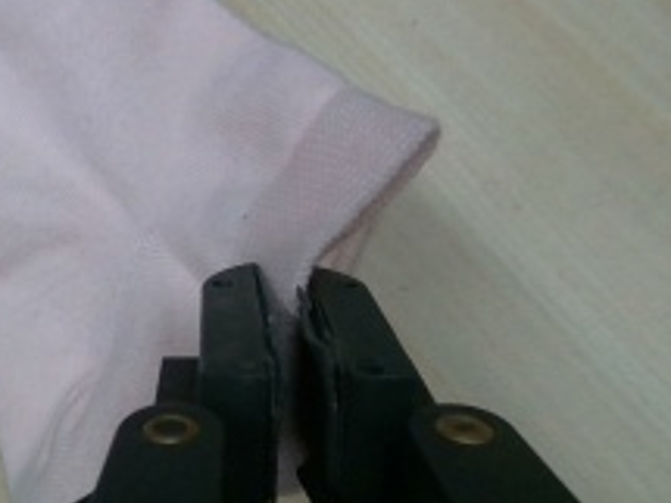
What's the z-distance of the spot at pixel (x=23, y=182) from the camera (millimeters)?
114 millimeters
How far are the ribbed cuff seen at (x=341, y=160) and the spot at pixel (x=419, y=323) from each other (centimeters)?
7.3 centimeters
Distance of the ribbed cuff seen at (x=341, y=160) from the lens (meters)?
0.100 meters
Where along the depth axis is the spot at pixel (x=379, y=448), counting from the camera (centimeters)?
7.5 centimeters
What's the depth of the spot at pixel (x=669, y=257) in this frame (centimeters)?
17.0 centimeters
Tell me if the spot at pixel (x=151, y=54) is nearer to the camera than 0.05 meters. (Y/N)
N
